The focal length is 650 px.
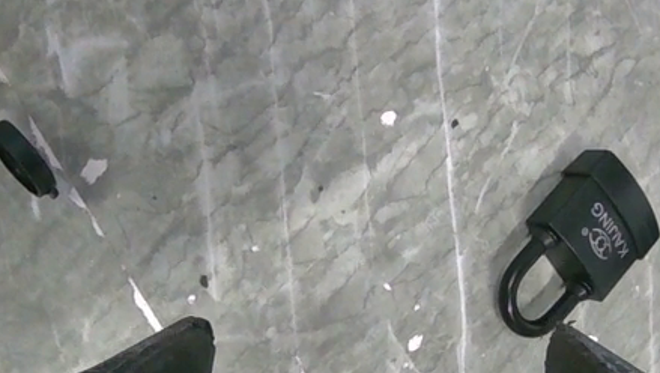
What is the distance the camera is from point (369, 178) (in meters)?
0.265

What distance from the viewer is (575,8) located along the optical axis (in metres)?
0.311

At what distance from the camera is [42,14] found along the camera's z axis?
0.718 feet

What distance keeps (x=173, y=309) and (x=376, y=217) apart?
0.285 ft

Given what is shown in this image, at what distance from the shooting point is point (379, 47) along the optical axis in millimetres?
267

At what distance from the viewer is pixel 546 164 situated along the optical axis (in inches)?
11.95

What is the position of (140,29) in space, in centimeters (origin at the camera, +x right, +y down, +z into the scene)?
(-6.2, -5.2, 23.1)

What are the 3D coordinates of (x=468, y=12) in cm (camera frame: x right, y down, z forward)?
(6.0, -7.5, 28.5)

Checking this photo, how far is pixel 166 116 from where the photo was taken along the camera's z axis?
23.3 centimetres

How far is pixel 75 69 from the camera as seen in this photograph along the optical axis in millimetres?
222

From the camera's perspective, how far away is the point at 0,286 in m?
0.212

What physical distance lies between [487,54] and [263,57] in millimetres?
103

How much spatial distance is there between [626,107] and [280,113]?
18.8 cm

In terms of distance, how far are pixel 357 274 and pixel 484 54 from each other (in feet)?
0.371

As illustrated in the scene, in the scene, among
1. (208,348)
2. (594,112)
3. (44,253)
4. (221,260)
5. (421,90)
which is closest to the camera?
(208,348)

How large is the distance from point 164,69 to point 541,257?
0.613ft

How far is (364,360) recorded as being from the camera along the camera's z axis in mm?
263

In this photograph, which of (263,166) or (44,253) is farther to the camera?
(263,166)

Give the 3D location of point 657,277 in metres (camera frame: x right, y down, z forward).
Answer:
(0.181, 0.049, 0.337)

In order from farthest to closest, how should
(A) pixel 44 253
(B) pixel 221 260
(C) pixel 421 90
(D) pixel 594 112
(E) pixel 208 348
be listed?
(D) pixel 594 112, (C) pixel 421 90, (B) pixel 221 260, (A) pixel 44 253, (E) pixel 208 348

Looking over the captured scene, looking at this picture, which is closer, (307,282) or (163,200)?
(163,200)

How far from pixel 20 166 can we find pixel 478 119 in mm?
181

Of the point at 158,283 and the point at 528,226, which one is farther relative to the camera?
the point at 528,226
